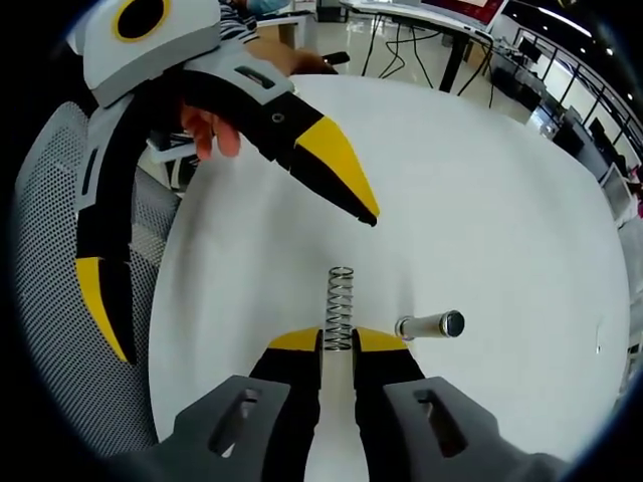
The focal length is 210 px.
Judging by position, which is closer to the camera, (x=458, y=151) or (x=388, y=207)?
(x=388, y=207)

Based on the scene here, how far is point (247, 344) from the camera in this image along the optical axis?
11.7 centimetres

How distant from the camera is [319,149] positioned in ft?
0.25

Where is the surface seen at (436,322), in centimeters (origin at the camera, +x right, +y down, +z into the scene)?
(4.4, 3.5, 7.5)

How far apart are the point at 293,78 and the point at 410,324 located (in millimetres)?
370

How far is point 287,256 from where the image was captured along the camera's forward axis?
0.476 feet

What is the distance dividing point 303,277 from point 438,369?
113mm

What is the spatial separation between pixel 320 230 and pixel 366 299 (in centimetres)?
5.9

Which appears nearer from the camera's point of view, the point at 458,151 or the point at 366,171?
the point at 366,171

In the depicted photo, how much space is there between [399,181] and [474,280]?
0.11 metres

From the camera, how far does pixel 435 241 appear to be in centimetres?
15.0

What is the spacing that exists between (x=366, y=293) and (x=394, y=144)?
0.15 m

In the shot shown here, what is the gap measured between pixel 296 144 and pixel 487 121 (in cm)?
37.5

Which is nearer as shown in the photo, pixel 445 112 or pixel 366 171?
pixel 366 171

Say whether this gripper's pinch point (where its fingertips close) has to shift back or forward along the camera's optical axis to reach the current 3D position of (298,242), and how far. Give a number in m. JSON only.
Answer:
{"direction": "forward", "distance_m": 0.024}

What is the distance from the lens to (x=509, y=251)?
0.15m

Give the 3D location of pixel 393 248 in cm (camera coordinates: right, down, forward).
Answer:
(4.6, 0.7, 14.8)

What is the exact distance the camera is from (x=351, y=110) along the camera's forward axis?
227 mm

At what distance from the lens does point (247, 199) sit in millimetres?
167

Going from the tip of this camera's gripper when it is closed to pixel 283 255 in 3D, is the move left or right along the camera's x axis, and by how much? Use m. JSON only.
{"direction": "left", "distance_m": 0.036}

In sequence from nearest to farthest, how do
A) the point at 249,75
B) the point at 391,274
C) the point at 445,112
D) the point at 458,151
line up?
the point at 249,75 → the point at 391,274 → the point at 458,151 → the point at 445,112

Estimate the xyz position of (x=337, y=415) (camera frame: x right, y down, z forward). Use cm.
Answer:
(0.5, 10.9, 9.8)

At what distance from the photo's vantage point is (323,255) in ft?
0.48

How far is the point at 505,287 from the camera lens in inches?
5.19

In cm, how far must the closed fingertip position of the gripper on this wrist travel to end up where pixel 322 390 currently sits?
3.8

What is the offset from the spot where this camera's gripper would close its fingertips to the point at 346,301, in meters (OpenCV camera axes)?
(0.006, -0.022, 0.002)

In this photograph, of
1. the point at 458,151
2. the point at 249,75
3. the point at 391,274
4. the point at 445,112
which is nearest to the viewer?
the point at 249,75
